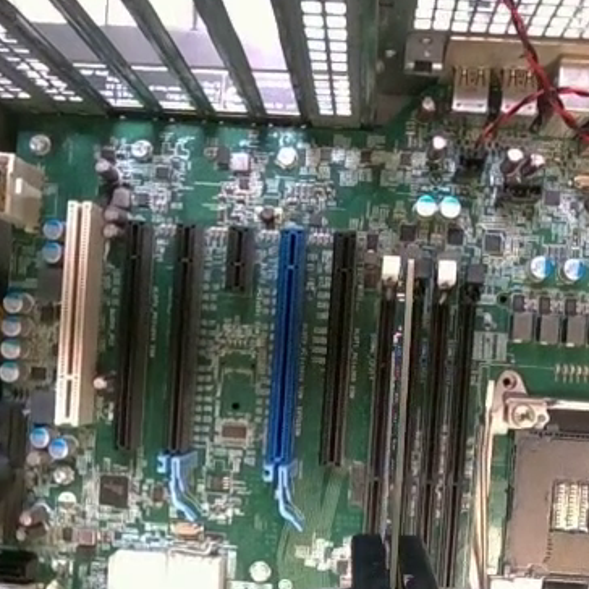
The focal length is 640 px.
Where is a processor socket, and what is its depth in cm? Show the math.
Position in the image: (570, 505)
Edges: (568, 574), (577, 437)
Apparent size = √((577 - 568)² + (574 - 437)²) = 137 px
True size ≈ 5.4 cm
Distance from the camera = focal length × true size / apparent size = 640 × 5.4 / 137 = 25.2 cm
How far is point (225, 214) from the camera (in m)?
0.25
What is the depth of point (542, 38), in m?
0.21
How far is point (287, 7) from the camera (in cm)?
16.6
